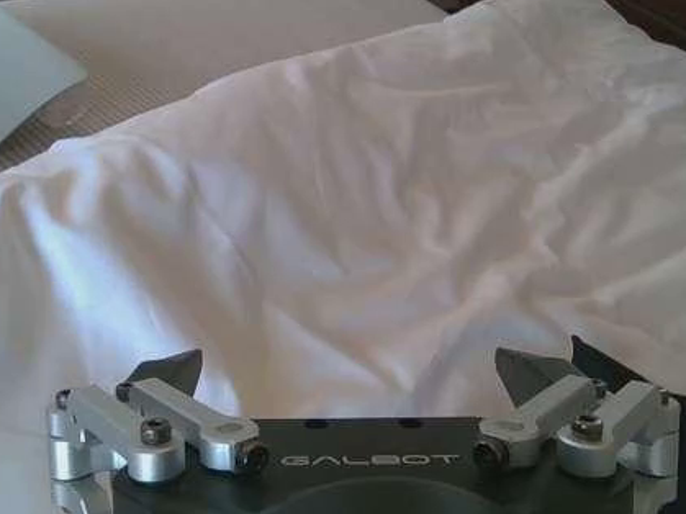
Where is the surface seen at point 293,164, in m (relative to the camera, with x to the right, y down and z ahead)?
(-0.035, -0.065, 0.447)

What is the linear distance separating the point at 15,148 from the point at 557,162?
0.56 meters

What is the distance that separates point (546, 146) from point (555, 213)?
0.13 metres

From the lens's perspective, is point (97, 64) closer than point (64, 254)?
No

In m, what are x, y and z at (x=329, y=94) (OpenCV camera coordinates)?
(-0.011, -0.138, 0.538)

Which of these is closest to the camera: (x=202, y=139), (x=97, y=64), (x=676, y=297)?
(x=202, y=139)

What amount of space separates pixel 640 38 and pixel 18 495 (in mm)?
1426

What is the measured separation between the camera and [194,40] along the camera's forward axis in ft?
3.06

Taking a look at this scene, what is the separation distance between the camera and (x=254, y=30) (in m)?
1.04

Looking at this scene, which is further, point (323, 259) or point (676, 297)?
point (676, 297)

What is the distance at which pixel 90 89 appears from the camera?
29.18 inches

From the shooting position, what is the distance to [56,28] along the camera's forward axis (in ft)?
2.66

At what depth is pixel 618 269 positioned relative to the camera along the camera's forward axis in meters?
0.58

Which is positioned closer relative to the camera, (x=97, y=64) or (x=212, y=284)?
(x=212, y=284)

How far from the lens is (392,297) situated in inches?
16.93

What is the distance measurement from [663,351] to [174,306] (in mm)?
381

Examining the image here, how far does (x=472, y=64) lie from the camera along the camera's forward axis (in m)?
0.77

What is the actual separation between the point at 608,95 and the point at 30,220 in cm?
89.7

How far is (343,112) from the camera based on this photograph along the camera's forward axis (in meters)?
0.53

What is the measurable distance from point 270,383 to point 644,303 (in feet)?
1.16

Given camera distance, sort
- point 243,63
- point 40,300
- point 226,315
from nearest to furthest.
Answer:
point 40,300 → point 226,315 → point 243,63

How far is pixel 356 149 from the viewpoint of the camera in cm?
51.0

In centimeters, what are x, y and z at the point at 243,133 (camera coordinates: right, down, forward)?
(-6.7, -8.3, 42.8)
